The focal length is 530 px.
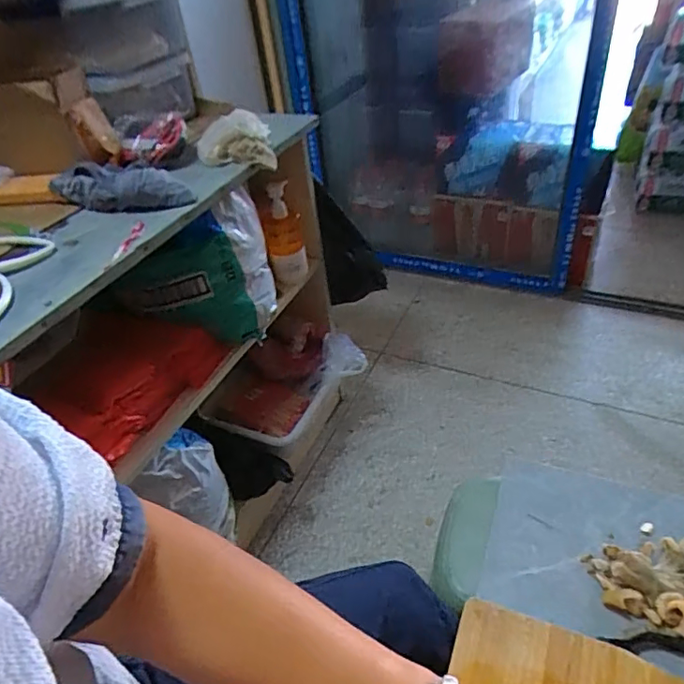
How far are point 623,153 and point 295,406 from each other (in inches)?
82.04

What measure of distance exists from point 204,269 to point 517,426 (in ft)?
3.04

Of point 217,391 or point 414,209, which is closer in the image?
point 217,391

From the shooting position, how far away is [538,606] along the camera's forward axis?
1.253 feet

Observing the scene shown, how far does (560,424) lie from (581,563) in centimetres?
111.6

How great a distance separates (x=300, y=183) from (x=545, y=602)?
0.94m

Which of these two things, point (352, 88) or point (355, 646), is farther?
point (352, 88)

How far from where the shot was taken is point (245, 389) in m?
1.30

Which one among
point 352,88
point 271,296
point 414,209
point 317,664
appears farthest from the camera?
point 352,88

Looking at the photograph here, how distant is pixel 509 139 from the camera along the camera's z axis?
5.807ft

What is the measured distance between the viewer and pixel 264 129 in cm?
94.8

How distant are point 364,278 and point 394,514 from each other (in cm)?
56.3

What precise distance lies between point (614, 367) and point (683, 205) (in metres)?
1.09

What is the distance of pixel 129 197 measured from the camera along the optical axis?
2.586 ft

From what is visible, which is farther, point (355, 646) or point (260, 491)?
point (260, 491)

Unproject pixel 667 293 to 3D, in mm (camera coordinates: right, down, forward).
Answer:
(1305, -193, 2143)

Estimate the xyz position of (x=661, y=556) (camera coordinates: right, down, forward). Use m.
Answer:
(0.237, 0.158, 0.395)

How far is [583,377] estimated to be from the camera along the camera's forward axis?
1.56m

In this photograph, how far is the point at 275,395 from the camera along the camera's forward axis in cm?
126.0

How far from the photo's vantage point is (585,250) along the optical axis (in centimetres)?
180.8

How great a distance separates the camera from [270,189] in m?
1.08

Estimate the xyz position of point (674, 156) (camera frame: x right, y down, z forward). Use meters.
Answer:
(1.335, -0.744, 2.149)

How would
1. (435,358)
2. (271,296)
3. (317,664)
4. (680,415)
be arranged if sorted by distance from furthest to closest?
(435,358) → (680,415) → (271,296) → (317,664)
